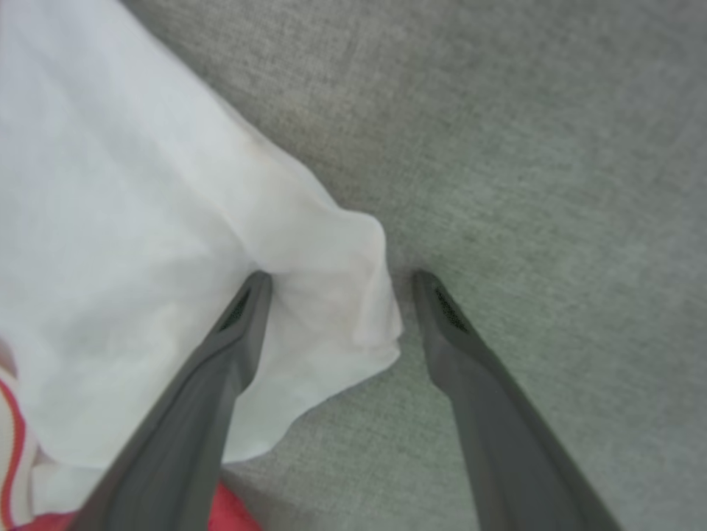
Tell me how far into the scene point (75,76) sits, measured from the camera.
2.7 inches.
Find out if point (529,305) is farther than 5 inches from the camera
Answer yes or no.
No.
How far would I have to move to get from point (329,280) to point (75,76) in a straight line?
2.8 inches.
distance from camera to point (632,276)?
3.8 inches.
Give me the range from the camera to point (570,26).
2.9 inches.
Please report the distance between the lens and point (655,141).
3.3 inches.
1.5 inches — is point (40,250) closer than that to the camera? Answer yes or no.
No.
